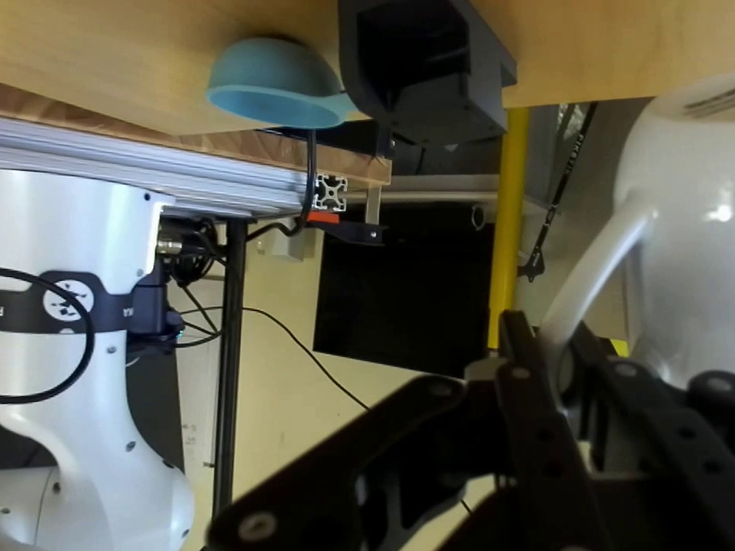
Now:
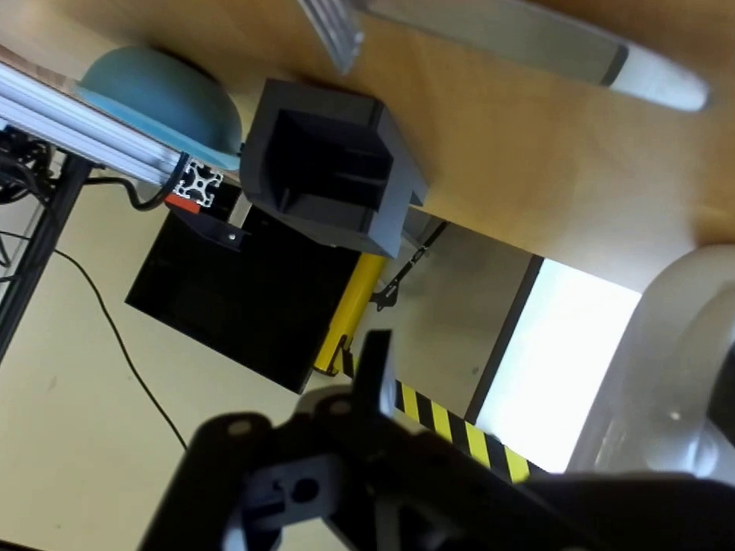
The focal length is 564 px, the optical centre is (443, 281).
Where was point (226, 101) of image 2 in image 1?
[319, 59]
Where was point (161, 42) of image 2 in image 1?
[254, 27]
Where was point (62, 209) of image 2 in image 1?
[238, 264]
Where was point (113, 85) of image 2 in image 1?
[227, 73]
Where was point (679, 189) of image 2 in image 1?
out of view
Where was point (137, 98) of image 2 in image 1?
[249, 76]
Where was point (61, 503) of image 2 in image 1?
hidden
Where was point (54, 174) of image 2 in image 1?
[223, 242]
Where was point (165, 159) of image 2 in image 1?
[297, 181]
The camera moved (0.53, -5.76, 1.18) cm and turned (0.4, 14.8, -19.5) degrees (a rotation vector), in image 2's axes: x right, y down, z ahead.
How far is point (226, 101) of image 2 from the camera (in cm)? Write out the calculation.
In image 1: (319, 59)
Lens distortion: small
Corrected for the turn = (319, 59) rotated by (-0.4, -14.8, 19.5) degrees = (248, -10)
Shift in y = -10 − 101 = -111 px
Pixels from centre = -10 − 281 = -291 px
Depth = (focal length × move down − pixels from centre × move ahead) / shift = (564 × (-5.76) − (-291) × 1.18) / (-111) = (-3248.64 − (-343.38)) / (-111) = -2905.26 / (-111) = 26.2 cm
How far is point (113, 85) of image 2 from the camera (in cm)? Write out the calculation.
In image 1: (227, 73)
Lens distortion: small
Corrected for the turn = (227, 73) rotated by (-0.4, -14.8, 19.5) degrees = (140, -43)
Shift in y = -43 − 85 = -128 px
Pixels from centre = -43 − 281 = -324 px
Depth = (focal length × move down − pixels from centre × move ahead) / shift = (564 × (-5.76) − (-324) × 1.18) / (-128) = (-3248.64 − (-382.32)) / (-128) = -2866.32 / (-128) = 22.4 cm
